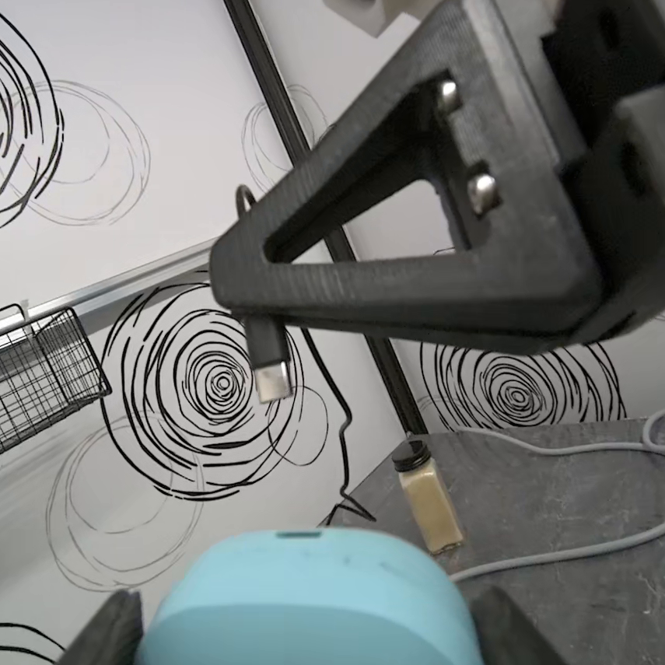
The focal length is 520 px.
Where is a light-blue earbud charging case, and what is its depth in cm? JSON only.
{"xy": [311, 646], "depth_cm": 7.5}
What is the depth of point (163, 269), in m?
0.73
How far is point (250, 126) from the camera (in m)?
0.91
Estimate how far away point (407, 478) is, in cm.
56.8
